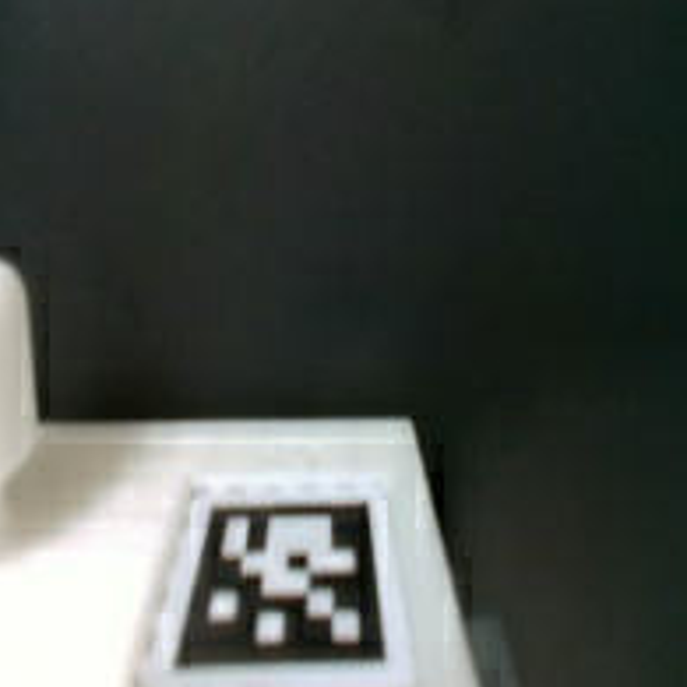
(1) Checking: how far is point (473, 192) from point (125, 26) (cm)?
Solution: 5 centimetres
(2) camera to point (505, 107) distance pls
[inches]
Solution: 3 inches
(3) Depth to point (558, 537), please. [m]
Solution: 0.10 metres
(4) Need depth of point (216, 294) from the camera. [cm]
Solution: 9 centimetres
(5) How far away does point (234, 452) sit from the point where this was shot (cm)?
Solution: 8 centimetres
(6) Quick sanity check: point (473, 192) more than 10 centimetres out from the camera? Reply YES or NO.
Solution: NO
